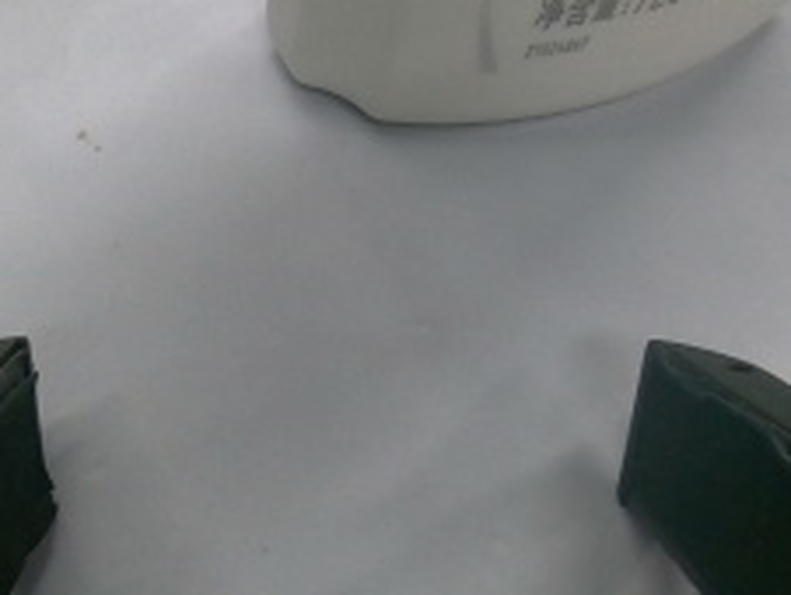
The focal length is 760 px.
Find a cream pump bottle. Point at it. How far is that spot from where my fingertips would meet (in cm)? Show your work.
Where the fingertips would meet: at (355, 409), depth: about 11.2 cm
Cream pump bottle: at (449, 50), depth: about 11.4 cm
Forward = object depth - fingertip depth = 11.4 - 11.2 = 0.2 cm
Right of the fingertips: about 1.4 cm
Down from the fingertips: about -5.4 cm
Total distance = sqrt(forward^2 + right^2 + down^2) = sqrt(0.2^2 + 1.4^2 + (-5.4)^2) = 5.6 cm
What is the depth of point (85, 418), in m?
0.108
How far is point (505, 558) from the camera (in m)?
0.101
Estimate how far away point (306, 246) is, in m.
0.121
